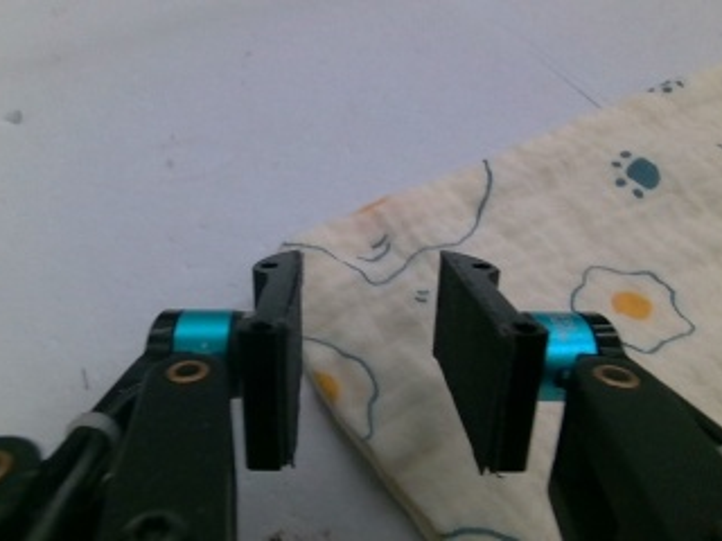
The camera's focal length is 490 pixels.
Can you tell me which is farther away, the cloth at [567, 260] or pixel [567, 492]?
The cloth at [567, 260].
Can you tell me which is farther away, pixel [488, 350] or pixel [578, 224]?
Pixel [578, 224].
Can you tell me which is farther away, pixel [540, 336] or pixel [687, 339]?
Pixel [687, 339].
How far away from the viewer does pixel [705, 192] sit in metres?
0.172 metres.
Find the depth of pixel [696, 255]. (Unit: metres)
0.155 metres.
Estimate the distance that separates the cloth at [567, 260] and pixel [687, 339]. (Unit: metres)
0.036 metres.
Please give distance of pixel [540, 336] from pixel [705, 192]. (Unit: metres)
0.138 metres.
